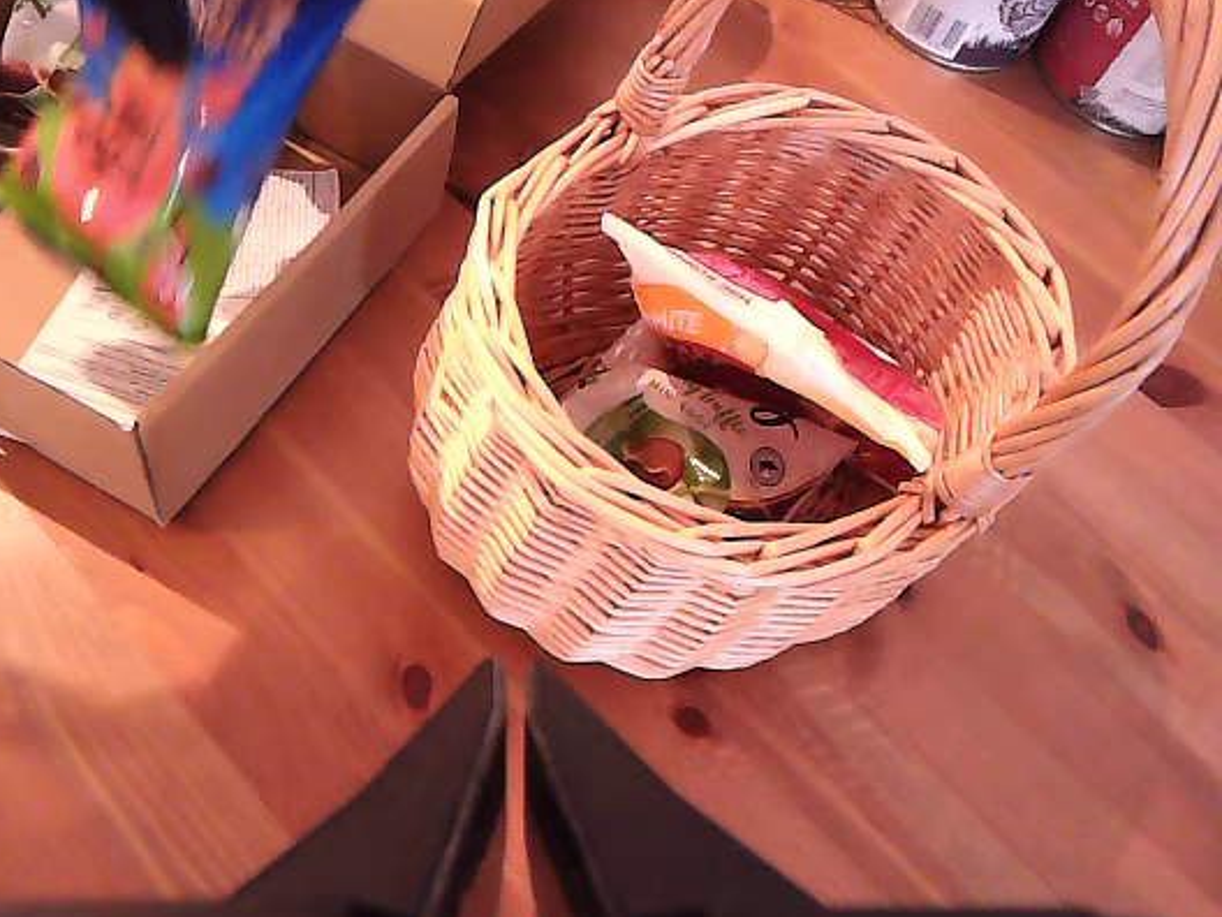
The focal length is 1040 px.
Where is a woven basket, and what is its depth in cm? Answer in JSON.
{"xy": [808, 184], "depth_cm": 40.3}
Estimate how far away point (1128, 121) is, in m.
0.576
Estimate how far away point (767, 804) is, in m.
0.378
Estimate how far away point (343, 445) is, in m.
0.423
